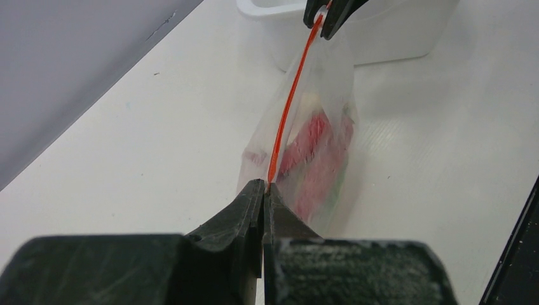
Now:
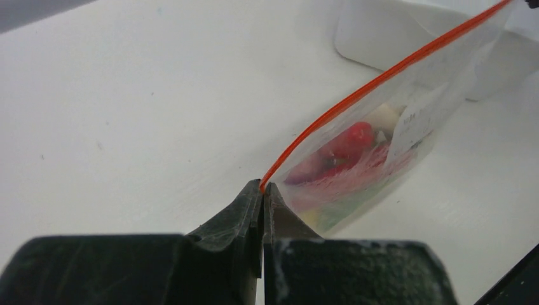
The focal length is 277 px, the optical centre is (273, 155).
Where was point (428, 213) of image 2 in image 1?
[423, 176]
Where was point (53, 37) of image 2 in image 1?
[53, 162]
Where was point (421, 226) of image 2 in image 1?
[421, 191]
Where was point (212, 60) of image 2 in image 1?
[182, 124]
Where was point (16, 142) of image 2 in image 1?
hidden
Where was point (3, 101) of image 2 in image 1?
[29, 231]
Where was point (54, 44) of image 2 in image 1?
[55, 168]
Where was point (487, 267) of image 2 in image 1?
[503, 204]
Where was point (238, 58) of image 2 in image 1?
[203, 114]
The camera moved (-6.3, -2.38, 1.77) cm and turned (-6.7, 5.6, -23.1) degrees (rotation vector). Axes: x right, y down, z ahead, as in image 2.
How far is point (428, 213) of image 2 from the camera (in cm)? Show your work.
Same point in image 1: (423, 176)
Lens distortion: small
Without the rotation = (423, 176) rotated by (6.7, -5.6, 23.1) degrees = (376, 193)
Parallax in x = 376 - 428 = -52 px
Pixels from centre = 376 - 273 = 103 px
Depth = (focal length * move right - pixels from centre * move ahead) / parallax = (277 * (-6.3) - 103 * 1.77) / (-52) = (-1745.1 - 182.31) / (-52) = -1927.41 / (-52) = 37.1 cm
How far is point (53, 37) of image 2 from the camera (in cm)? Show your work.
Same point in image 1: (53, 162)
Lens distortion: small
Without the rotation = (53, 162) rotated by (6.7, -5.6, 23.1) degrees = (23, 27)
Parallax in x = 23 - 53 = -30 px
Pixels from centre = 23 - 273 = -250 px
Depth = (focal length * move right - pixels from centre * move ahead) / parallax = (277 * (-6.3) - (-250) * 1.77) / (-30) = (-1745.1 - (-442.5)) / (-30) = -1302.6 / (-30) = 43.4 cm
